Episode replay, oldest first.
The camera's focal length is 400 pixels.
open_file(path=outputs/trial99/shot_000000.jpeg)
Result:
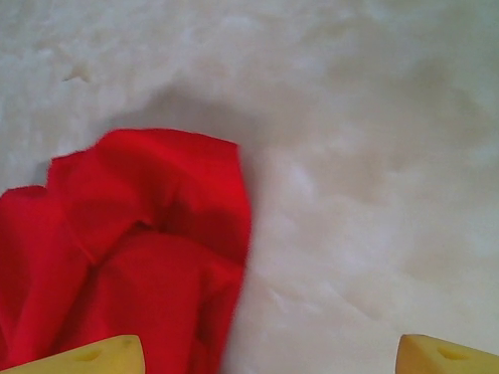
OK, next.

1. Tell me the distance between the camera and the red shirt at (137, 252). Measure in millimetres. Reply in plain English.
In camera coordinates, the red shirt at (137, 252) has a depth of 188 mm.
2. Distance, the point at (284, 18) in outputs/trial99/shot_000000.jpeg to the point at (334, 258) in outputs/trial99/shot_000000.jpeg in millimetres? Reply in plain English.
As the crow flies, the point at (284, 18) in outputs/trial99/shot_000000.jpeg to the point at (334, 258) in outputs/trial99/shot_000000.jpeg is 120 mm.
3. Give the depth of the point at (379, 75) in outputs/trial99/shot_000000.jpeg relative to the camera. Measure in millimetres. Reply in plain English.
The distance between the lens and the point at (379, 75) in outputs/trial99/shot_000000.jpeg is 173 mm.
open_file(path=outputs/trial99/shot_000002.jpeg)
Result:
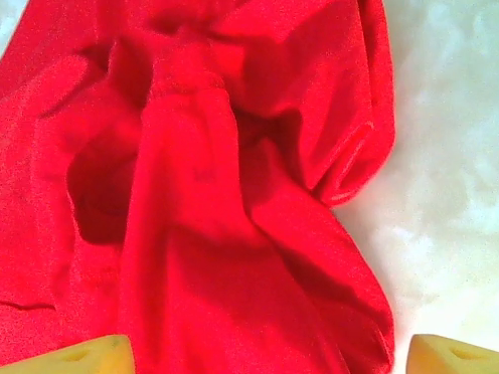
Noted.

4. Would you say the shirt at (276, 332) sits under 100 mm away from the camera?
No
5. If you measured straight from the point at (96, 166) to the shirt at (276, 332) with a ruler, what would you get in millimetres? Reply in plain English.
distance from the point at (96, 166) to the shirt at (276, 332) is roughly 117 mm
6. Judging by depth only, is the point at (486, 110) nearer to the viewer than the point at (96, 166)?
Yes
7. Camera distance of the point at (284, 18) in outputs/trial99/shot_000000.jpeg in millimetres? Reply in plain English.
The camera is separated from the point at (284, 18) in outputs/trial99/shot_000000.jpeg by 199 mm.
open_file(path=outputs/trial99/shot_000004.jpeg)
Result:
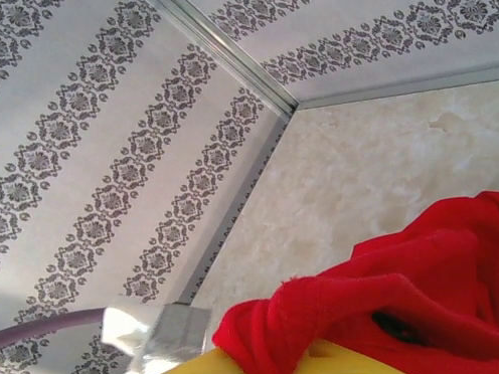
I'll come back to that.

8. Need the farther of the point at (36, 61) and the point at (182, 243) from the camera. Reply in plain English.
Of the pair the point at (36, 61) and the point at (182, 243), the one farther out is the point at (182, 243).
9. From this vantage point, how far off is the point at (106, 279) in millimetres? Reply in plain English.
The point at (106, 279) sits 730 mm from the camera.
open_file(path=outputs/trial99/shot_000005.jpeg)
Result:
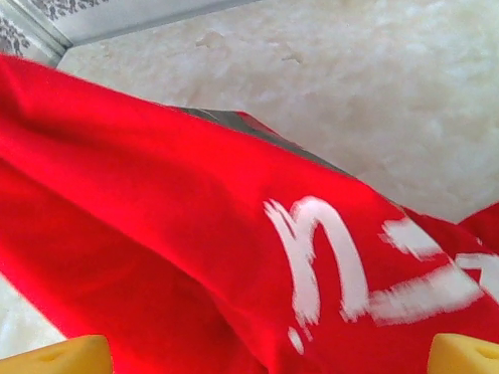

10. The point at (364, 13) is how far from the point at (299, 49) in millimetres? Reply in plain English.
A straight line from the point at (299, 49) to the point at (364, 13) would be 75 mm long.
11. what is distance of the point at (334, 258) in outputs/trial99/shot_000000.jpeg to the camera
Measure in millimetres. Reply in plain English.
Looking through the camera, the point at (334, 258) in outputs/trial99/shot_000000.jpeg is about 176 mm away.
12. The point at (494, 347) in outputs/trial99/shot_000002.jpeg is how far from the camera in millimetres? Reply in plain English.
The point at (494, 347) in outputs/trial99/shot_000002.jpeg lies at roughly 140 mm from the camera.
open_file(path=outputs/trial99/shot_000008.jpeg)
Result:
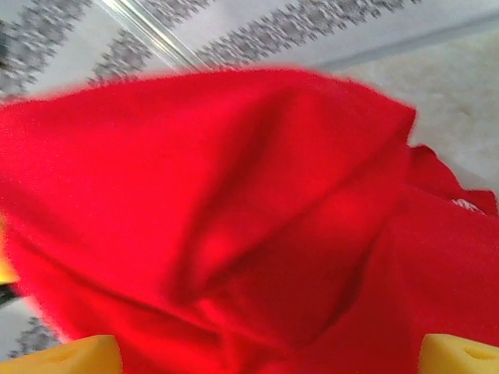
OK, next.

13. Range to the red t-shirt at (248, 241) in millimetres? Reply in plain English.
The distance between the lens and the red t-shirt at (248, 241) is 93 mm.
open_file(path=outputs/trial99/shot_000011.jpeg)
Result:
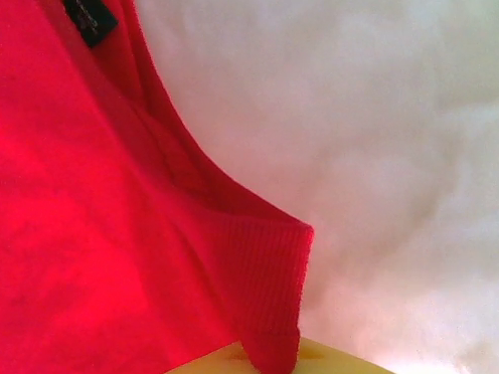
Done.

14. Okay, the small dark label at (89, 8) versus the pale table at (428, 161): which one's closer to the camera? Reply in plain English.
Out of the small dark label at (89, 8) and the pale table at (428, 161), closest to the camera is the pale table.
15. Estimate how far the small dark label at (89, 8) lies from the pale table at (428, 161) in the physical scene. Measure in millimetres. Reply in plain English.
The actual distance between the pale table at (428, 161) and the small dark label at (89, 8) is close to 111 mm.
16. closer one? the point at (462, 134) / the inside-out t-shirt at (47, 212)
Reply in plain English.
From the camera's viewpoint, the closer of the point at (462, 134) and the inside-out t-shirt at (47, 212) is the point at (462, 134).
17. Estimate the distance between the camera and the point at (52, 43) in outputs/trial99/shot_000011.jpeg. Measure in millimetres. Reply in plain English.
The image puts the point at (52, 43) in outputs/trial99/shot_000011.jpeg at a depth of 136 mm.
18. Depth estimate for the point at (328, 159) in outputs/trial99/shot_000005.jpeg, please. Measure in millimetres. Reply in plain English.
The point at (328, 159) in outputs/trial99/shot_000005.jpeg has a depth from the camera of 343 mm.
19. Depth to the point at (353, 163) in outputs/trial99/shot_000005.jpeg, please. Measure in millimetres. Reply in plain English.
From the look of it, the point at (353, 163) in outputs/trial99/shot_000005.jpeg is 329 mm from the camera.
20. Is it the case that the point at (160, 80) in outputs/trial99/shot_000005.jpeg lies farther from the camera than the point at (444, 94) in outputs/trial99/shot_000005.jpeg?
Yes
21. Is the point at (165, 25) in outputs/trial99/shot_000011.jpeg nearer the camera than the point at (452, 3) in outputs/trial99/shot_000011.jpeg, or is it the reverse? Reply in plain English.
Weighing the point at (165, 25) in outputs/trial99/shot_000011.jpeg against the point at (452, 3) in outputs/trial99/shot_000011.jpeg for camera distance, the nearer is the point at (452, 3) in outputs/trial99/shot_000011.jpeg.
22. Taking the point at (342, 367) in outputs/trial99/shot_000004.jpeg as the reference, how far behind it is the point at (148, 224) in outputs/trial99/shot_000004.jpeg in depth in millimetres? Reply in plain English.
The distance from the camera to the point at (148, 224) in outputs/trial99/shot_000004.jpeg exceeds that to the point at (342, 367) in outputs/trial99/shot_000004.jpeg by 692 mm.
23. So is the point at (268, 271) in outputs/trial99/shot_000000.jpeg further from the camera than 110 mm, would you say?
Yes
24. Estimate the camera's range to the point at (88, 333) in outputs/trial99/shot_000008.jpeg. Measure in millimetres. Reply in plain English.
The depth of the point at (88, 333) in outputs/trial99/shot_000008.jpeg is 112 mm.
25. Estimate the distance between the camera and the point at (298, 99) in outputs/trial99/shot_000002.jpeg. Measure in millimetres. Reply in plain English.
Along the camera's viewing axis, the point at (298, 99) in outputs/trial99/shot_000002.jpeg is 157 mm out.
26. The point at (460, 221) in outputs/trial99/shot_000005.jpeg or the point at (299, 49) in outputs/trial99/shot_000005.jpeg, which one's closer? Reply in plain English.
The point at (299, 49) in outputs/trial99/shot_000005.jpeg and the point at (460, 221) in outputs/trial99/shot_000005.jpeg differ in depth, and the closer of them is the point at (460, 221) in outputs/trial99/shot_000005.jpeg.
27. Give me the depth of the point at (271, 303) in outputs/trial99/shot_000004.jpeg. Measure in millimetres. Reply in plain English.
In camera coordinates, the point at (271, 303) in outputs/trial99/shot_000004.jpeg has a depth of 81 mm.
